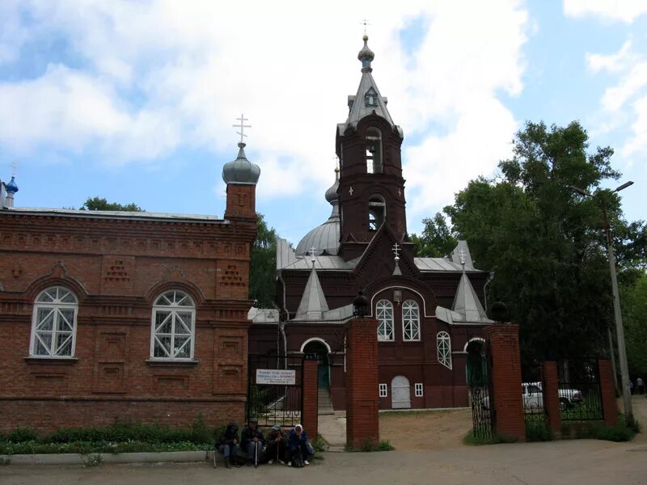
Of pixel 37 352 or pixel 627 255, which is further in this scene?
pixel 627 255

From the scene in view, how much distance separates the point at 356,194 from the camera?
105 ft

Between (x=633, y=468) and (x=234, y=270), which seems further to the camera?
(x=234, y=270)

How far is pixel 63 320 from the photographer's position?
46.3ft

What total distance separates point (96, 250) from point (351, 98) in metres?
22.6

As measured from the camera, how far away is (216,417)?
552 inches

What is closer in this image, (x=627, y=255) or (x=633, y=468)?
(x=633, y=468)

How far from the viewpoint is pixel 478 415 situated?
15.2 metres

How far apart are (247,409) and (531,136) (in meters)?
21.2

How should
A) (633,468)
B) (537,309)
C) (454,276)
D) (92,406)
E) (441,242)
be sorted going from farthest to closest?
(441,242), (454,276), (537,309), (92,406), (633,468)

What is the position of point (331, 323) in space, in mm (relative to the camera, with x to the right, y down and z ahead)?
(326, 3449, 27125)

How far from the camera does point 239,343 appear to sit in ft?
47.6

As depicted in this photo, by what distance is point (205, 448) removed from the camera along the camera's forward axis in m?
12.5

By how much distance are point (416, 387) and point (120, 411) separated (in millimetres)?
15355

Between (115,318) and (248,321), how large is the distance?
2935mm

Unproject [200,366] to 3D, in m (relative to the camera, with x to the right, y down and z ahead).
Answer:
(-2.75, 2.76, 14.23)

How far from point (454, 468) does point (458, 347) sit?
16057 mm

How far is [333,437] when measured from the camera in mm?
16562

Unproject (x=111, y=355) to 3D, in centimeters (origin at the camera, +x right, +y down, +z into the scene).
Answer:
(-465, 247, 1402)

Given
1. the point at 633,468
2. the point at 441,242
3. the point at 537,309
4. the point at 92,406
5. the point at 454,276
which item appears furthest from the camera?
the point at 441,242

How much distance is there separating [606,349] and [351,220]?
46.6 ft

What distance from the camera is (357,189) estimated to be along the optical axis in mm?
31984

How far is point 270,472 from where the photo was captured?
11492 millimetres
